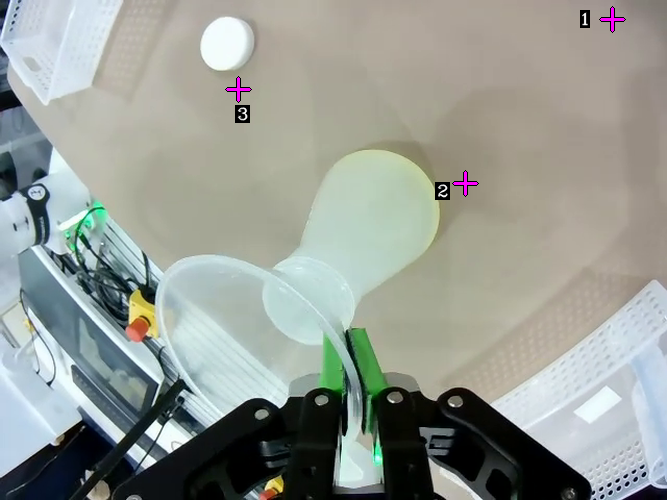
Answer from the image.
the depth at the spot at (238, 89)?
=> approx. 12.7 inches
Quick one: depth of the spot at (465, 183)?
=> approx. 11.4 inches
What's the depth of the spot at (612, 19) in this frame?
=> approx. 7.5 inches
